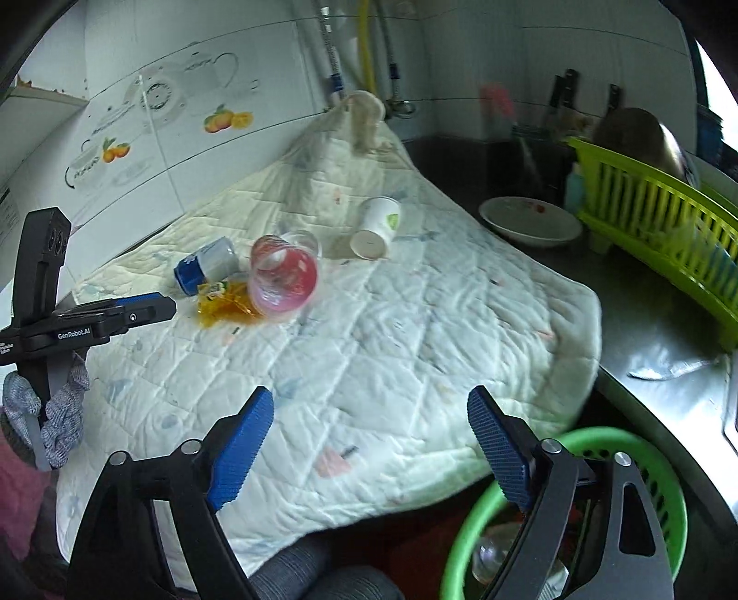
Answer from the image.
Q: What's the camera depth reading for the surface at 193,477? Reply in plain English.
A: Roughly 57 mm from the viewpoint.
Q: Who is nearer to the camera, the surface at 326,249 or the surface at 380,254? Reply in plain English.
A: Looks like the surface at 380,254.
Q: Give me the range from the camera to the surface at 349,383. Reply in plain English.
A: About 249 mm.
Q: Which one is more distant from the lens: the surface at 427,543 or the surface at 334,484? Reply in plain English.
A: That would be the surface at 427,543.
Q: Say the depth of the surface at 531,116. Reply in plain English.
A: Around 537 mm.
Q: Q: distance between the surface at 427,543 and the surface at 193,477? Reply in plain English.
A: Roughly 430 mm.
